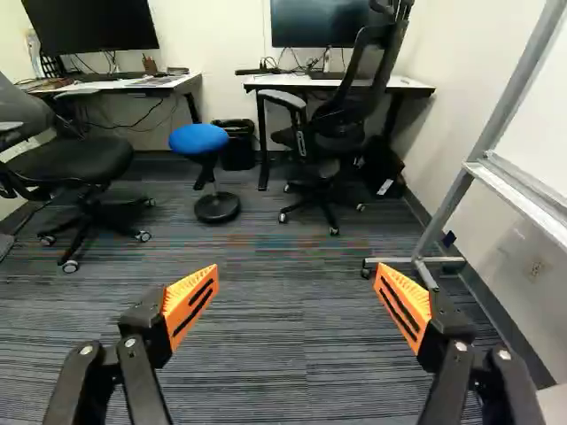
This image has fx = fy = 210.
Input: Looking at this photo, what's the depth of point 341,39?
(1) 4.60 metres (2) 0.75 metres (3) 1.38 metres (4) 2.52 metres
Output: 3
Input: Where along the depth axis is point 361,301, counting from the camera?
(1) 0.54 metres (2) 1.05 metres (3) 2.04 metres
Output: 2
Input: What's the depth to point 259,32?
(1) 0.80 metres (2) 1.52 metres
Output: 2
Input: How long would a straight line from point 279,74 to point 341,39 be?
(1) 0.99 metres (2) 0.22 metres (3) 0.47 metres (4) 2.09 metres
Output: 3
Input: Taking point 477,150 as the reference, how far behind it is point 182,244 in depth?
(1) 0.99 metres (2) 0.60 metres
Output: 2
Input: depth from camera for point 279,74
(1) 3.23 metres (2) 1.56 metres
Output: 2
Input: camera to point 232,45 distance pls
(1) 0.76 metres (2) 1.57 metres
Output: 2
